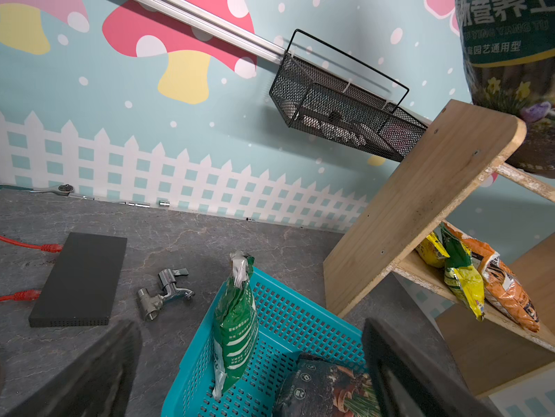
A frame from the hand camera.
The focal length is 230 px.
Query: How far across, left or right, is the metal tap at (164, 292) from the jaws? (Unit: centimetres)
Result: left by 16.0 cm
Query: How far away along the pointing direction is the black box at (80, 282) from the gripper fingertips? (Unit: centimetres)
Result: about 22.6 cm
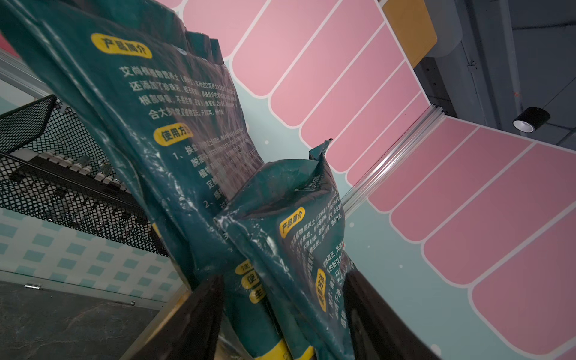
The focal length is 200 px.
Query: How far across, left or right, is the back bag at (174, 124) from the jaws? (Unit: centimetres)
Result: left by 6.5 cm
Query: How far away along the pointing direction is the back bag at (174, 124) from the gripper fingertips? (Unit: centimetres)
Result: about 5.5 cm
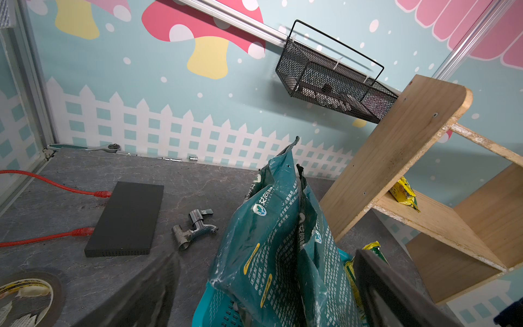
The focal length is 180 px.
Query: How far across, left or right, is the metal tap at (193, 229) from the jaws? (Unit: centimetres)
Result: left by 17.0 cm
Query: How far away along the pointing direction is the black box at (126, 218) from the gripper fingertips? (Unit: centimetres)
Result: about 22.8 cm
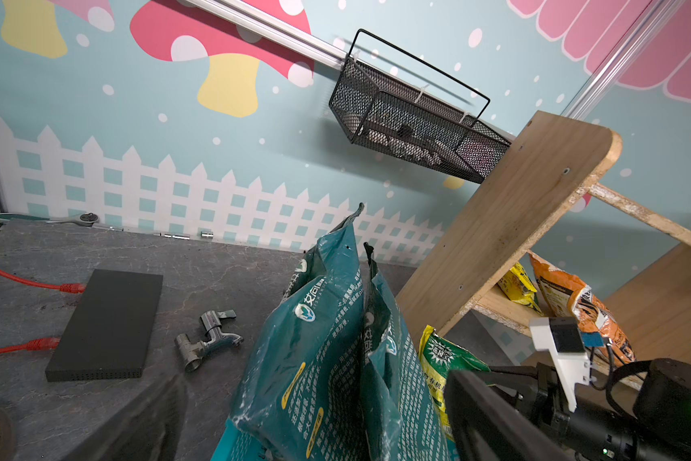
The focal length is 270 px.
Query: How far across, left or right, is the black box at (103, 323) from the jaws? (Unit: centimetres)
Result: left by 29.1 cm
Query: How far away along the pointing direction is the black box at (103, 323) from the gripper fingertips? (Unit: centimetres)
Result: about 22.6 cm
